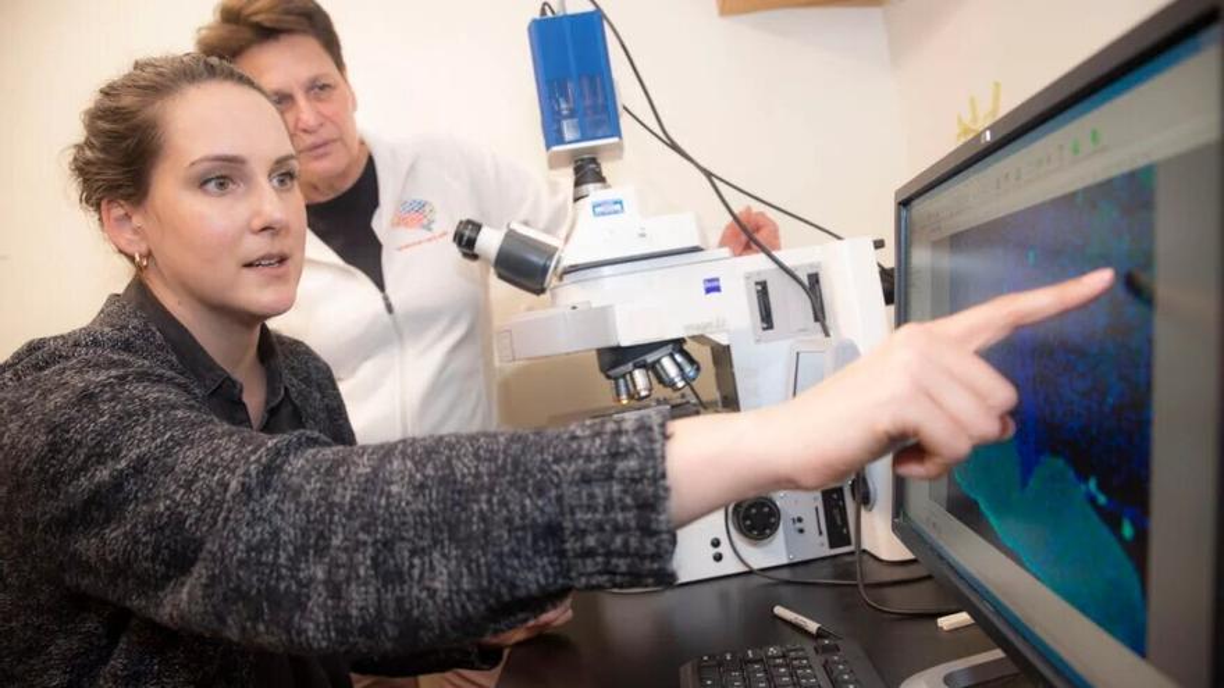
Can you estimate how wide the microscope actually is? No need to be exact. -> 347 millimetres
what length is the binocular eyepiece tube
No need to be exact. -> 125 millimetres
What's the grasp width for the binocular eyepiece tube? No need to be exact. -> 66 millimetres
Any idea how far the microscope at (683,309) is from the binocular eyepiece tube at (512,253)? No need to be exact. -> 206 millimetres
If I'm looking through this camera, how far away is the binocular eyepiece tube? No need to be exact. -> 1038 millimetres
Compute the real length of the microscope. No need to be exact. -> 754 millimetres
